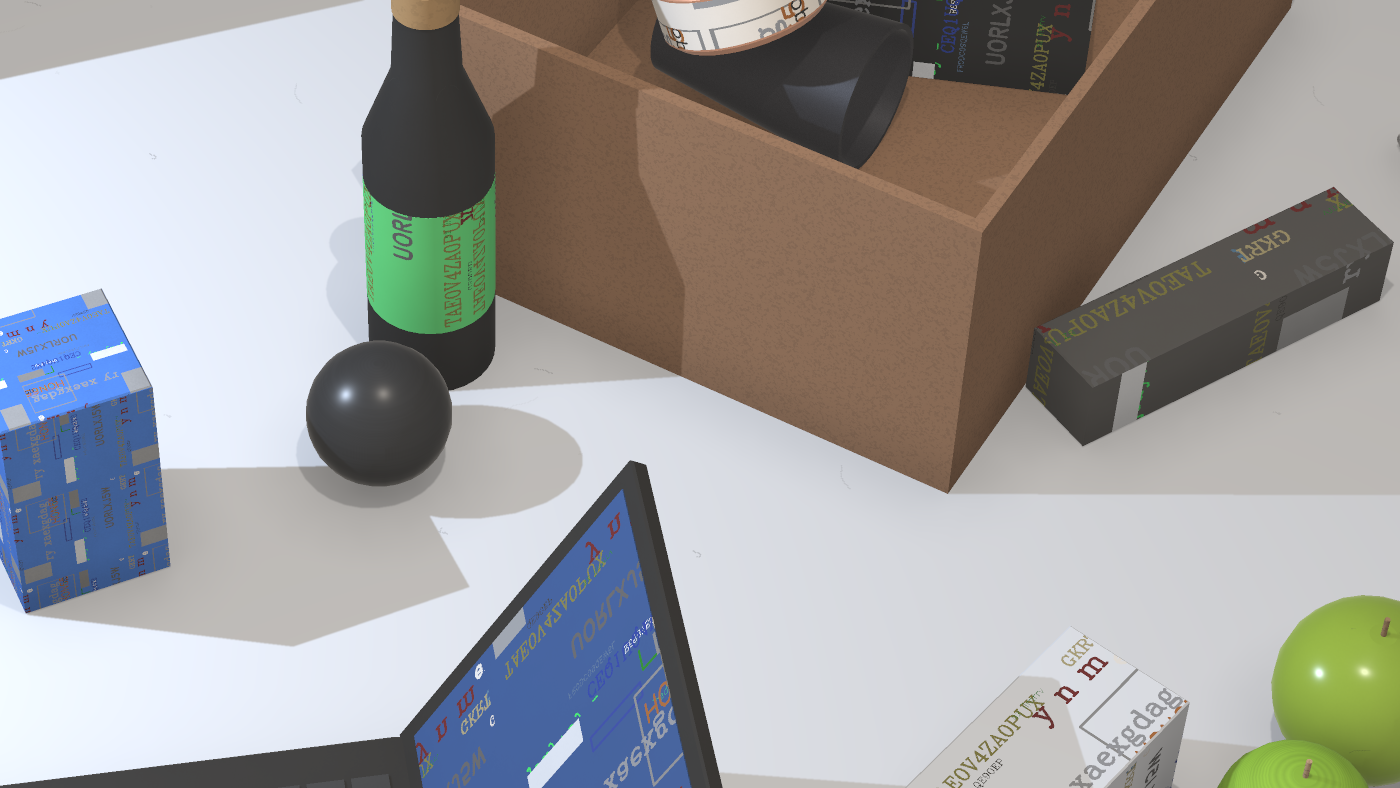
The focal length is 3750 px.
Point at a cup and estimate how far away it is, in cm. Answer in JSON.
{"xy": [809, 80], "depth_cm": 182.8}
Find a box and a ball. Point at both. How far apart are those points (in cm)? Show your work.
Box: pixel (1207, 315), depth ~ 176.3 cm
Ball: pixel (379, 413), depth ~ 167.8 cm
Gap in the image plane ~ 38.5 cm
Depth gap = 176.3 - 167.8 = 8.5 cm
Distance = sqrt(gap in the image plane**2 + depth gap**2) = sqrt(38.5**2 + 8.5**2) = 39.4 cm
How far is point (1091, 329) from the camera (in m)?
1.75
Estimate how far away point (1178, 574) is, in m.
1.71
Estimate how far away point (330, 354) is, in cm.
178.2
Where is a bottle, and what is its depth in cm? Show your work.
Position in the image: (430, 198)
Edges: (363, 195), (494, 195)
Apparent size = 494 - 363 = 131 px
True size ~ 5.9 cm
Distance from the camera = focal length * true size / apparent size = 3750 * 5.9 / 131 = 168.9 cm
